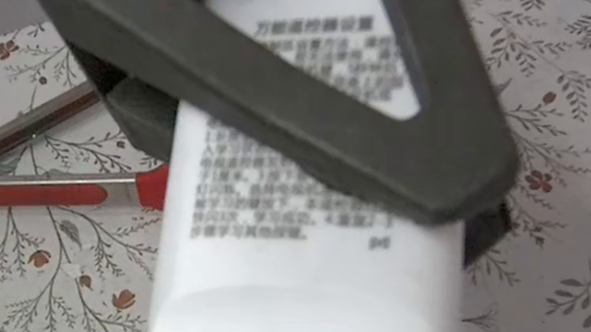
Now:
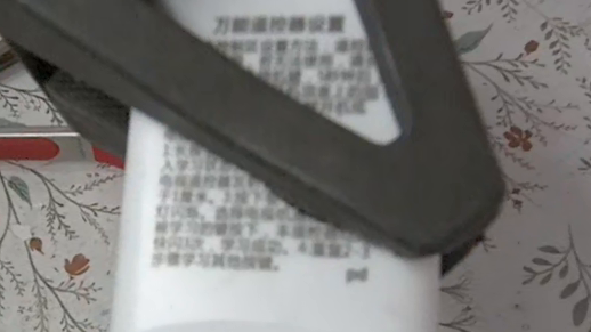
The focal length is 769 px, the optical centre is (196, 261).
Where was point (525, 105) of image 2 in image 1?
[544, 151]
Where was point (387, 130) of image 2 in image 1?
[408, 108]
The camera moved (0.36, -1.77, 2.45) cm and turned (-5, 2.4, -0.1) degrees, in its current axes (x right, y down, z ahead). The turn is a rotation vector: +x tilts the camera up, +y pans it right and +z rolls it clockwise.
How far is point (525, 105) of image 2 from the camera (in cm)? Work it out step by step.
Same point in image 1: (544, 151)
Lens distortion: small, but non-square pixels can throw off triangulation
Depth by eye ≈ 39.1 cm
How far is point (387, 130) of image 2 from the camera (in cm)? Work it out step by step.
Same point in image 1: (408, 108)
Lens distortion: small, but non-square pixels can throw off triangulation
Depth by eye ≈ 10.9 cm
